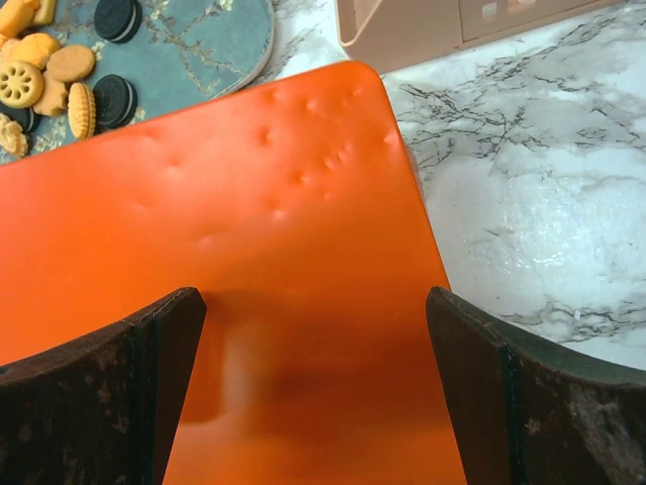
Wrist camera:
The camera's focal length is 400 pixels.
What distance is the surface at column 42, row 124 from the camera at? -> It's about 39.4 cm away.
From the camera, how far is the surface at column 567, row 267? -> Approximately 21.9 cm.
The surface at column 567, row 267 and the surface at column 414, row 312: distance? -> I get 13.1 cm.
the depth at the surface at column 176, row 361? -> 12.4 cm from the camera.
